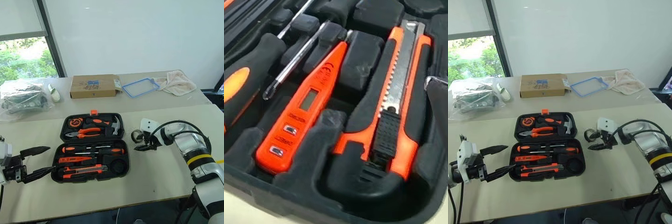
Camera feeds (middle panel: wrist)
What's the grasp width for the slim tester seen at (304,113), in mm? The slim tester seen at (304,113): about 18 mm.
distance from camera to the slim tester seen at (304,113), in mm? It's roughly 169 mm from the lens.
